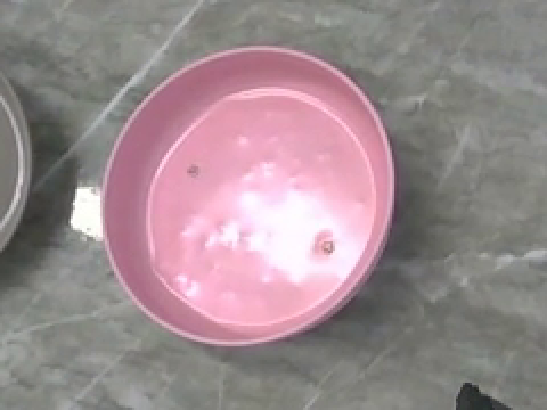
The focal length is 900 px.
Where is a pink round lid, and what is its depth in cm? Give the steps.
Location: (247, 178)
Edge pixels: (103, 197), (393, 197)
Apparent size = 393 - 103 = 290 px
Real size ≈ 11.0 cm
Depth = focal length * real size / apparent size = 900 * 11.0 / 290 = 34.1 cm
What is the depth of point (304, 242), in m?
0.340
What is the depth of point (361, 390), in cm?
34.3
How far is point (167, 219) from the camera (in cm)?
35.5
